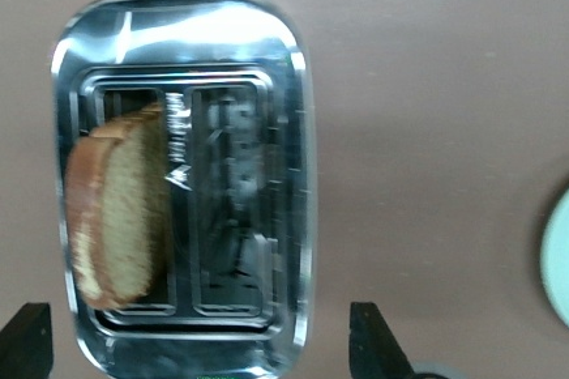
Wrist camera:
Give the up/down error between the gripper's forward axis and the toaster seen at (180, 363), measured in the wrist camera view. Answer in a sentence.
To bring the jaws onto the toaster seen at (180, 363) vertically in the wrist view, the gripper should travel 0.103m down.

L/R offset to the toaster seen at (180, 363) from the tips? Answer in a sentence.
Taken left-right from the claw, the toaster seen at (180, 363) is located 0.023m to the left.

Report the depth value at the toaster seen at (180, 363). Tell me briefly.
The depth of the toaster seen at (180, 363) is 0.316m.

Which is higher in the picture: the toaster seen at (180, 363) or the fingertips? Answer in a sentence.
The fingertips are higher in the picture.

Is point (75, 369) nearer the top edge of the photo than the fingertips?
No.

